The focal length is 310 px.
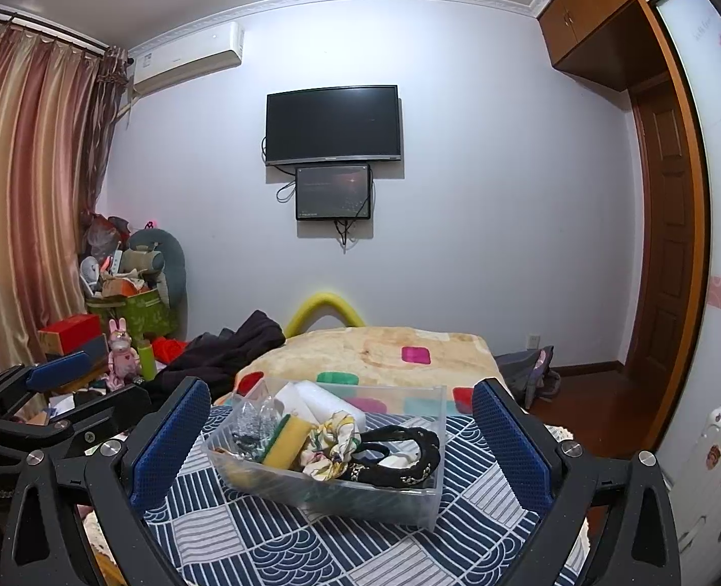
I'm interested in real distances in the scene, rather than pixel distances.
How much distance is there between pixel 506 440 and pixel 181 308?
210.6 centimetres

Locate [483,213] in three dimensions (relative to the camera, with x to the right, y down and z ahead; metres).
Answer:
(0.677, -0.429, 1.593)

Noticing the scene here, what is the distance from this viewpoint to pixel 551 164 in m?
1.494

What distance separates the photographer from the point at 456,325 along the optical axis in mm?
1742

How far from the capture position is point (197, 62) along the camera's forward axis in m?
1.365

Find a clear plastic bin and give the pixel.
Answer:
(401, 504)

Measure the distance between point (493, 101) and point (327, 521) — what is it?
1.947 m

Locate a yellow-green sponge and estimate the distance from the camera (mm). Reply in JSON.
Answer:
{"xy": [287, 443], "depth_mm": 288}

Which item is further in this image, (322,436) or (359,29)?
(359,29)

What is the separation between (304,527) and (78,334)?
119.6 cm

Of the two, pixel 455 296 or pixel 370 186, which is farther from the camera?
pixel 455 296

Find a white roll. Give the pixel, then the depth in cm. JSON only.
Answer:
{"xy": [318, 403], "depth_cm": 34.3}

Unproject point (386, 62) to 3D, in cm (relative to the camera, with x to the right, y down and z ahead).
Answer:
(16.9, -130.1, 143.5)

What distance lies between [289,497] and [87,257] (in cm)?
211.3

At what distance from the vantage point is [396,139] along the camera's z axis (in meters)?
1.482

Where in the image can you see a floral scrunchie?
(330, 443)

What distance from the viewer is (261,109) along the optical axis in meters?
1.532

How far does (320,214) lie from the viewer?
158.3 cm

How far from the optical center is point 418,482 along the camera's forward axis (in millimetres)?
231

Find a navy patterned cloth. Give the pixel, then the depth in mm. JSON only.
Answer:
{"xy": [297, 553], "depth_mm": 223}

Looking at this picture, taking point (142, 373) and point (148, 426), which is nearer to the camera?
point (148, 426)

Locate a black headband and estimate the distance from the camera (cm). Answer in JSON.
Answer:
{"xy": [399, 459], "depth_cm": 28.4}

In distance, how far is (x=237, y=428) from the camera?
1.048 ft
